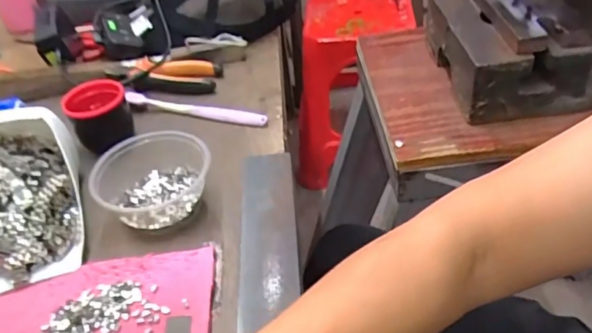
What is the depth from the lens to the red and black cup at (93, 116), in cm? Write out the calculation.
Edge pixels: (83, 83), (118, 143)
Physical size across the view ~ 7.7 cm
Apparent size = sqrt((118 - 83)**2 + (143 - 83)**2) = 69 px
Focal length ~ 520 px
Distance from the camera = focal length * physical size / apparent size = 520 * 7.7 / 69 = 58.0 cm
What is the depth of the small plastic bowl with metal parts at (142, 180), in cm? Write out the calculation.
Edge pixels: (88, 180), (205, 180)
Physical size across the view ~ 11.0 cm
Apparent size = 205 - 88 = 117 px
Distance from the camera = focal length * physical size / apparent size = 520 * 11.0 / 117 = 48.9 cm
